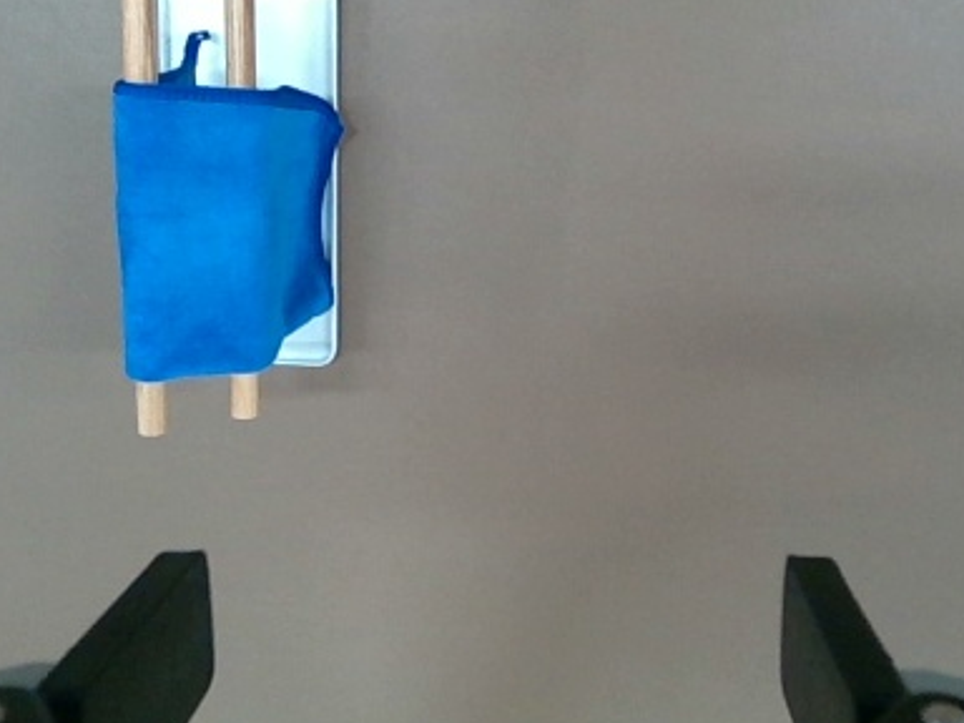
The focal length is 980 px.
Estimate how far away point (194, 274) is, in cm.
50.0
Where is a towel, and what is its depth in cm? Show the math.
Pixel: (224, 171)
Edges: (228, 89), (228, 372)
Apparent size = 372 − 89 = 283 px
Physical size ≈ 14.9 cm
Depth = focal length × physical size / apparent size = 980 × 14.9 / 283 = 51.6 cm
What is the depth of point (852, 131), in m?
0.61
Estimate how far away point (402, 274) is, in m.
0.62
